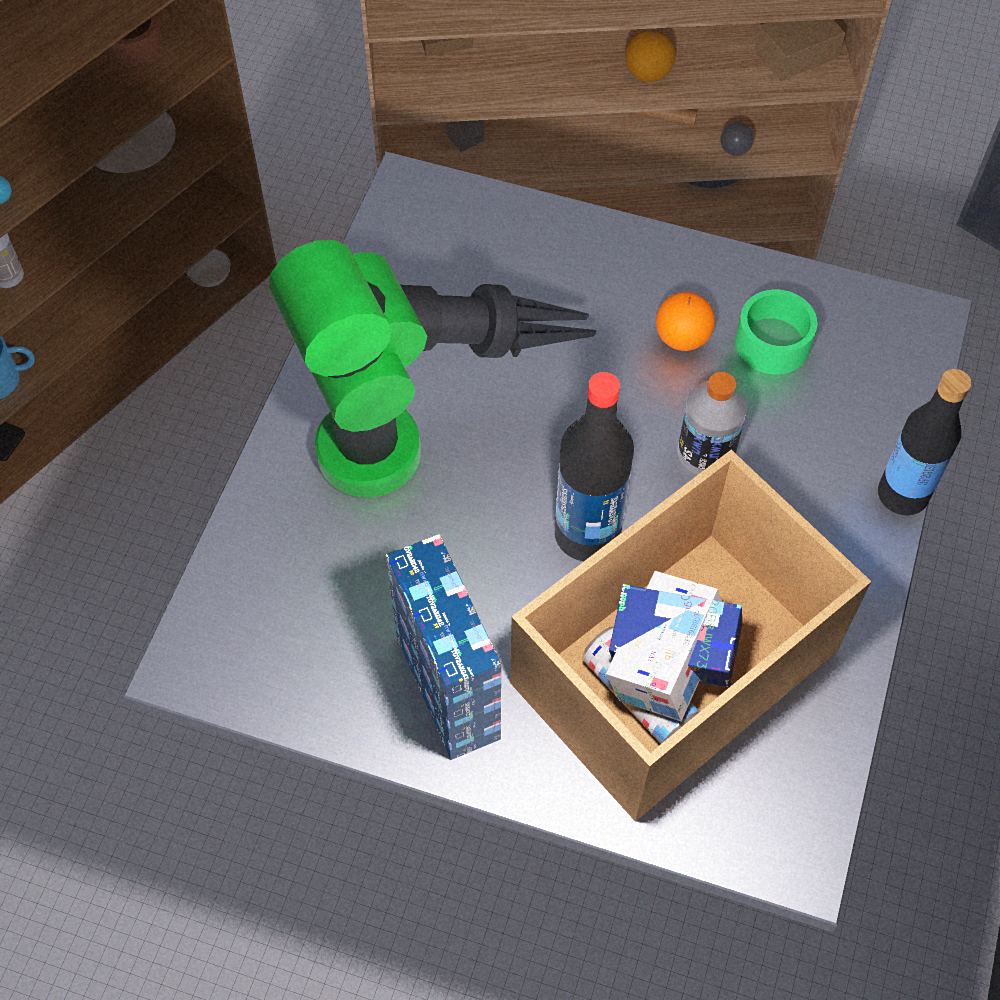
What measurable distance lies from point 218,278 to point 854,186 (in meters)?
1.260

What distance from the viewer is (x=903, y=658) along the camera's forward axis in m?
2.512

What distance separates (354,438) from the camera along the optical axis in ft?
5.531

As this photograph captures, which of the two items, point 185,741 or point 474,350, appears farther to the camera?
point 185,741

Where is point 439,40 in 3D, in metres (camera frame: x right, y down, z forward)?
(-0.097, -0.739, 2.444)

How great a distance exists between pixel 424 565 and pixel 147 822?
3.609ft

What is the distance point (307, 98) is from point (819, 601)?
6.318 feet

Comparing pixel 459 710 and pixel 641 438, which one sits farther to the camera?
pixel 641 438

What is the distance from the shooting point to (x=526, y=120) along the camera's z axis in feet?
8.608

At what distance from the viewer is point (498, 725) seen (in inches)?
61.78

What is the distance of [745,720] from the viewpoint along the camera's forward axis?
1.582m

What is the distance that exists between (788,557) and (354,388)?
0.489 metres

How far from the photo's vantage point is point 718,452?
172.2 cm

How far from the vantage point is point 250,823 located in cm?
237.2

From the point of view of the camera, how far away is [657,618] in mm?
1537

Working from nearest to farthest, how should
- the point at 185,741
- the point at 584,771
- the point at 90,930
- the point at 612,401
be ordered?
the point at 612,401
the point at 584,771
the point at 90,930
the point at 185,741

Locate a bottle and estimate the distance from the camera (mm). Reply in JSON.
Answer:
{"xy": [925, 447], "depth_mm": 1623}

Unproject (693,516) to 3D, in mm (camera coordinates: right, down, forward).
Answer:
(208, 18, 1631)
